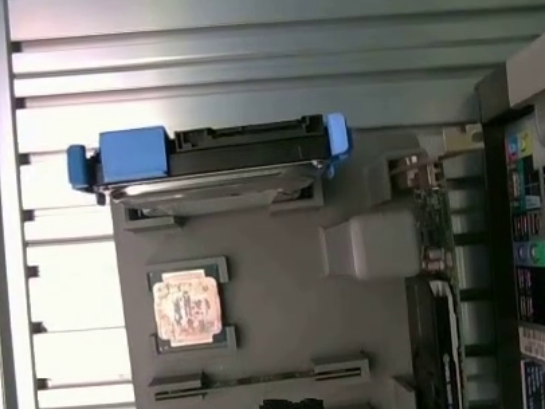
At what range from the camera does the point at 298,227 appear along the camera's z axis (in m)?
0.36

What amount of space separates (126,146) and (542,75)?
22.4cm

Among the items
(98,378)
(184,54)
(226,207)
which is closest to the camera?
(226,207)

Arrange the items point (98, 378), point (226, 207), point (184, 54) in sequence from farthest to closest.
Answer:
point (184, 54) > point (98, 378) > point (226, 207)

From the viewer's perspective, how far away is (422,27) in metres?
0.39

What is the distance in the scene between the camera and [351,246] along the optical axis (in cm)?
23.4

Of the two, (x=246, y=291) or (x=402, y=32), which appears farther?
(x=402, y=32)

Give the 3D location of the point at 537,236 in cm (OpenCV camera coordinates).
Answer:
(16.4, 2.1, 33.2)

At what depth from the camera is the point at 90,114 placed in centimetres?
37.4

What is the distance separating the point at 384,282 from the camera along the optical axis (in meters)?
0.36

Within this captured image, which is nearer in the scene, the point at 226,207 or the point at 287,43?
the point at 226,207

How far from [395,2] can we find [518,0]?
0.09 m

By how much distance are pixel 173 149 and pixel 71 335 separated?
206 mm

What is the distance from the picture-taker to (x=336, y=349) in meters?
0.36

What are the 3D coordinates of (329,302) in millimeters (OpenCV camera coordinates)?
(39, 68, 360)

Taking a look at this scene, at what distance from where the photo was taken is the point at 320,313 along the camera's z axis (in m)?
0.36

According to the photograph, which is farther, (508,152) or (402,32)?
(402,32)

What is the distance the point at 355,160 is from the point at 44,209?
0.22 m

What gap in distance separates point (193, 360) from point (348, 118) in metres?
0.20

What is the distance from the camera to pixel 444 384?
0.29 meters

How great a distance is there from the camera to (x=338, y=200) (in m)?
0.37

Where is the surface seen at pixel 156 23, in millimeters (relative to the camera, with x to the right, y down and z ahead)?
(-82, -127, 382)

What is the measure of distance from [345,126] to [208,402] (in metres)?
0.23
